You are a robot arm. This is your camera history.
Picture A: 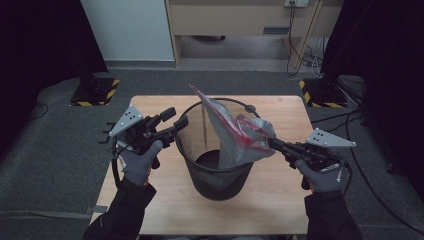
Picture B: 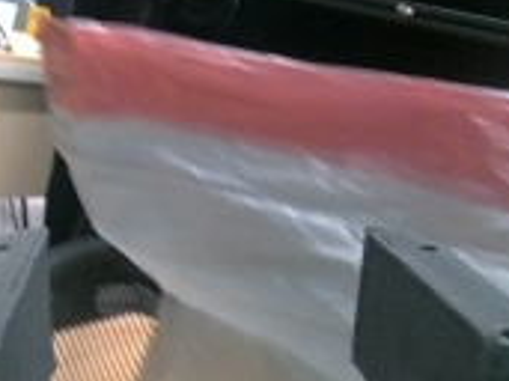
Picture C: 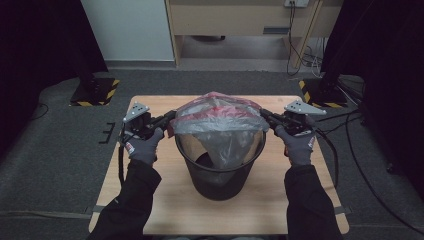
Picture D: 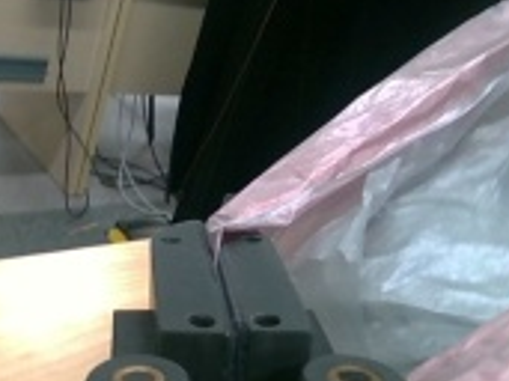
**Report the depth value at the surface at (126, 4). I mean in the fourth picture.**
1.62 m from the camera.

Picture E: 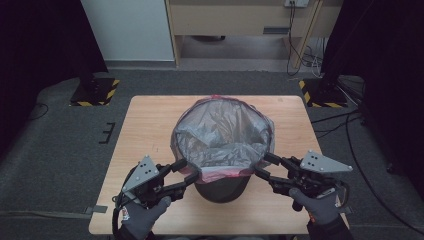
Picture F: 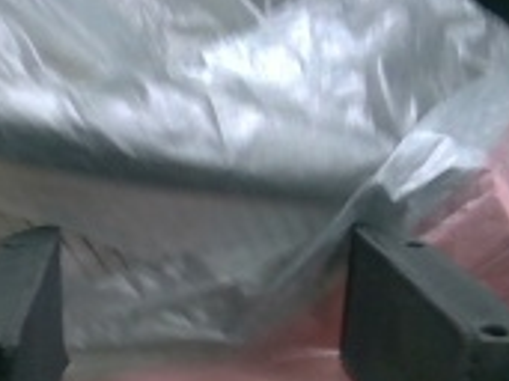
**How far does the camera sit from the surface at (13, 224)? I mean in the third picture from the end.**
It's 1.60 m away.

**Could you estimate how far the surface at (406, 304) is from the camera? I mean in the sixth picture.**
About 0.09 m from the camera.

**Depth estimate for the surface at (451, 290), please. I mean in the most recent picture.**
Depth: 0.09 m.

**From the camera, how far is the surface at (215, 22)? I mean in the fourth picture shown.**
1.50 m or so.

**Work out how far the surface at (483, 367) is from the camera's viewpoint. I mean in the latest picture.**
About 0.08 m.

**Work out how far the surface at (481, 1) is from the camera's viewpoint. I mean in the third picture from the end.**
About 1.37 m from the camera.

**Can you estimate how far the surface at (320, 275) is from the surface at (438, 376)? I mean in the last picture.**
Just about 0.03 m.

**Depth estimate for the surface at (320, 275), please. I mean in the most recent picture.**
About 0.11 m.

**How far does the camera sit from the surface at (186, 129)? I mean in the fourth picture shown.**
The camera is 1.63 m from the surface at (186, 129).

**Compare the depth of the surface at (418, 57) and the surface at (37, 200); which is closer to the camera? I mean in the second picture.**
The surface at (418, 57) is nearer the lens.

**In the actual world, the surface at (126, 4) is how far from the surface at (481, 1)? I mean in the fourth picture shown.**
That's roughly 0.80 m.

